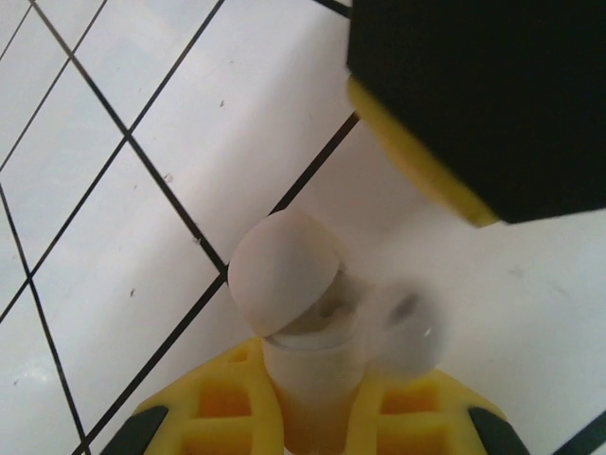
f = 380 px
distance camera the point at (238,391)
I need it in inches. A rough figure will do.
approx. 3 in

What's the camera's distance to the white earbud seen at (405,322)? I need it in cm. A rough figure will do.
approx. 10 cm

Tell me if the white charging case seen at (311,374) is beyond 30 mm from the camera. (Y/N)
Y

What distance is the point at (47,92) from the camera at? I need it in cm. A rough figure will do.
approx. 24 cm

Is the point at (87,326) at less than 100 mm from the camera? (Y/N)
N

